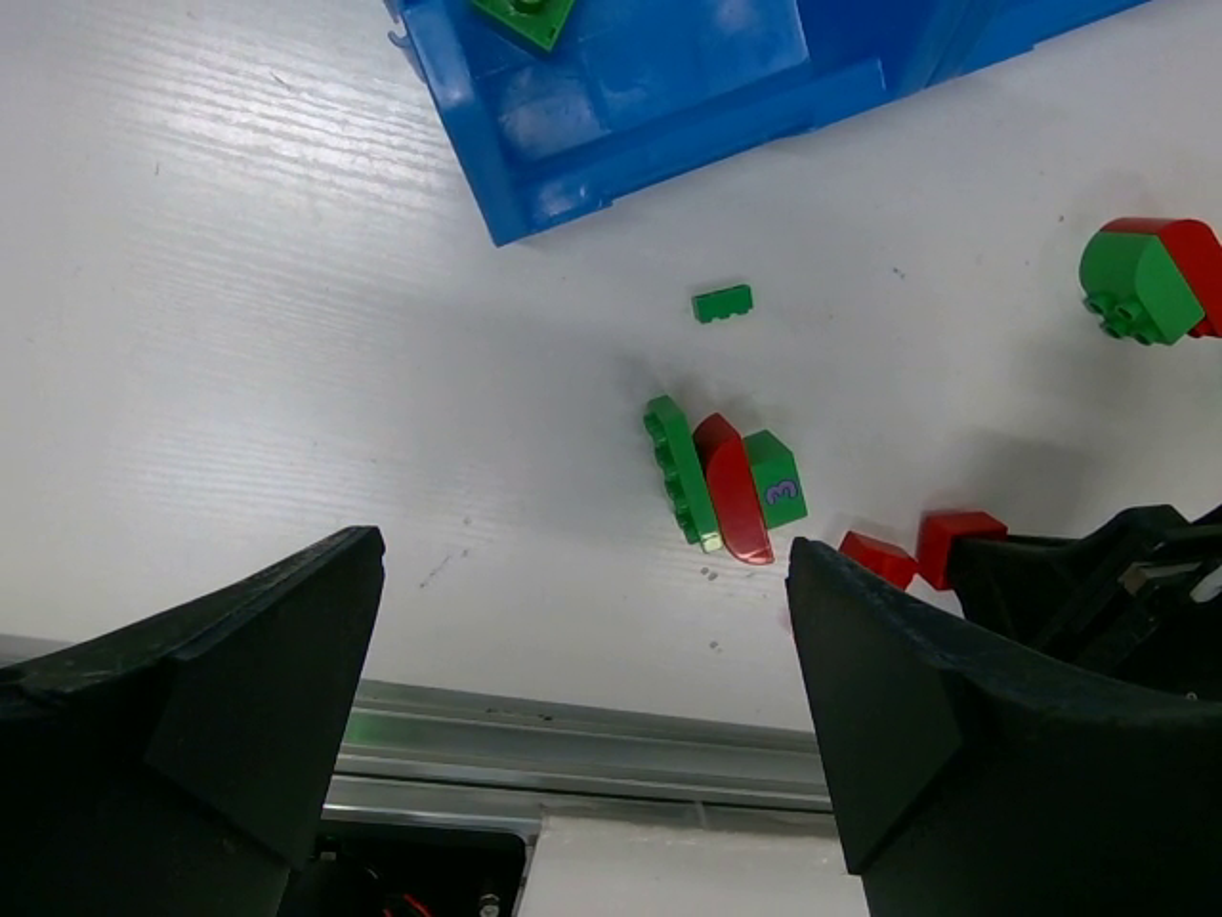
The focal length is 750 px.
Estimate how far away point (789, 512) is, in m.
0.321
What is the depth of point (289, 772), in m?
0.109
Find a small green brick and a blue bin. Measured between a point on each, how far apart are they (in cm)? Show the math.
Small green brick: at (774, 469), depth ≈ 31.3 cm
Blue bin: at (652, 90), depth ≈ 28.1 cm
Offset across the image ≈ 15.2 cm
Depth offset = 31.3 − 28.1 = 3.2 cm
Straight-line distance = √(offset across the image² + depth offset²) = √(15.2² + 3.2²) = 15.5 cm
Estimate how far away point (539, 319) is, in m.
0.308
